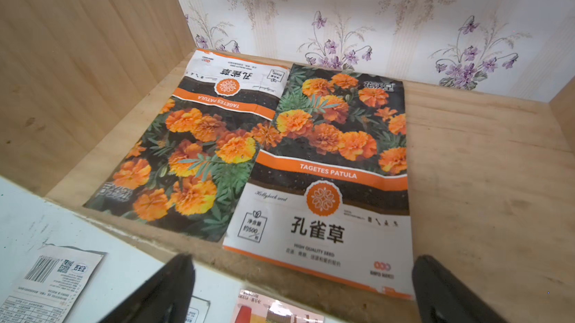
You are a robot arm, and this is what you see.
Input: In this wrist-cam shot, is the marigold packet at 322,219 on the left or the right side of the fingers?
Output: Going by the photo, right.
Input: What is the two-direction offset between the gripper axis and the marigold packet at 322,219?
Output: The gripper should go 0.014 metres to the right and 0.024 metres down.
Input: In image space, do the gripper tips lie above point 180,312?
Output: Yes.
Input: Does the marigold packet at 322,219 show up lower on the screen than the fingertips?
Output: No.
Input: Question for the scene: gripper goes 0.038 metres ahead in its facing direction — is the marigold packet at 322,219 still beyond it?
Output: yes
